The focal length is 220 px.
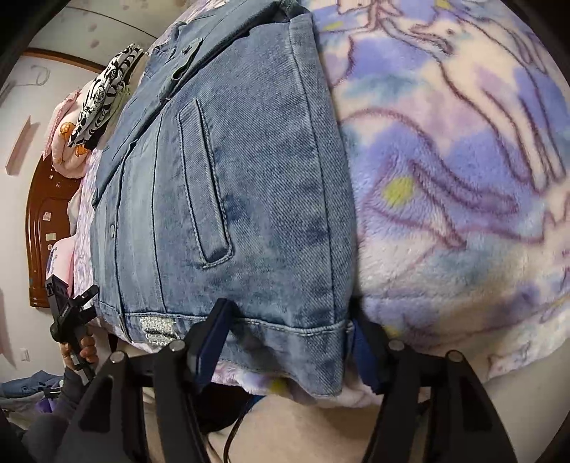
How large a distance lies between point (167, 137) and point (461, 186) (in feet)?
0.638

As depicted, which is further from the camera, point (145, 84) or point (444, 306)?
point (145, 84)

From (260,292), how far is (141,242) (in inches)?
5.41

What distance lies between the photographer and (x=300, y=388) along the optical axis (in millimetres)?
116

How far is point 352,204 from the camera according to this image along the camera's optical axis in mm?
78

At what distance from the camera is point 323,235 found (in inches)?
3.18

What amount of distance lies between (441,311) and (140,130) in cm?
35.6

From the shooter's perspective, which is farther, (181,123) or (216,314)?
(181,123)

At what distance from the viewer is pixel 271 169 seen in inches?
3.59

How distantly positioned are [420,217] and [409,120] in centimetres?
3.8

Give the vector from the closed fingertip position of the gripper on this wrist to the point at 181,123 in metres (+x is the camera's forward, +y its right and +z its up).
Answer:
(0.006, -0.081, 0.130)

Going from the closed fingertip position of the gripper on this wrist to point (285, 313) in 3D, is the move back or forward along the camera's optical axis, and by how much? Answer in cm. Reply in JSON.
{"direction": "back", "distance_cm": 3.8}

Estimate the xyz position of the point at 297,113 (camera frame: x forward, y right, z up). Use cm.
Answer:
(8.5, 0.5, 5.9)

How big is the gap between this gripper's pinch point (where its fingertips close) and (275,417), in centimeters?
14.2

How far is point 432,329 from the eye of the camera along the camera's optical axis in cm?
6.9

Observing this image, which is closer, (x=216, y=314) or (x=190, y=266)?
(x=216, y=314)

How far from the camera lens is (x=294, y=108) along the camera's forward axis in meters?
0.085

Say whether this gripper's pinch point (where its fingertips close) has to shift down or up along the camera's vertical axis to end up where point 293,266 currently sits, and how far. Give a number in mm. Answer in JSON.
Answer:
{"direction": "up", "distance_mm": 28}

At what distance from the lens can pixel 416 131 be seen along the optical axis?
0.063 metres

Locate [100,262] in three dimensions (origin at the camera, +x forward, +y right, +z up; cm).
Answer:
(27.1, -31.5, -2.9)

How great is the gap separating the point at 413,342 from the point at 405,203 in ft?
0.189

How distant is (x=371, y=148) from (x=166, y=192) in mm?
138

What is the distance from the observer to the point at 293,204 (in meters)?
0.086

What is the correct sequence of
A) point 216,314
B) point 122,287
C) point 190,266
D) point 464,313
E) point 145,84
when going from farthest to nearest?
point 145,84 > point 122,287 > point 190,266 > point 216,314 > point 464,313

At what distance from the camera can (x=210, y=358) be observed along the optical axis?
7.6 centimetres

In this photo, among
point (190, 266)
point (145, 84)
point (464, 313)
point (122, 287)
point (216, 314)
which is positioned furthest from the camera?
point (145, 84)

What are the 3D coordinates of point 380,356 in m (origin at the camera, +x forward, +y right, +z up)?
(0.065, 0.034, -0.039)
